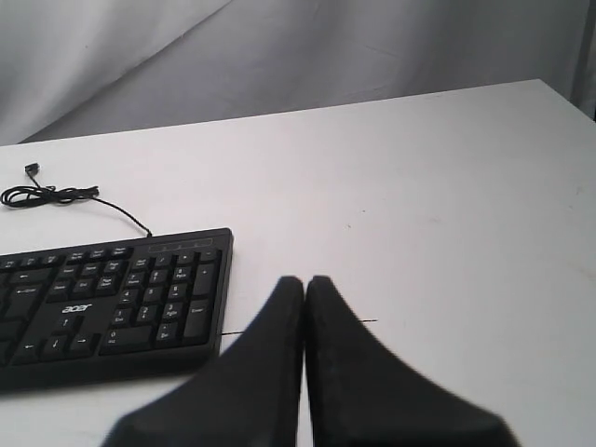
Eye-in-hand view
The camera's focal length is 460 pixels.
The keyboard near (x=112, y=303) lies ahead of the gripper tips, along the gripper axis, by 21 cm.
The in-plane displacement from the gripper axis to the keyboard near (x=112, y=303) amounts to 14 cm to the left and 12 cm down.
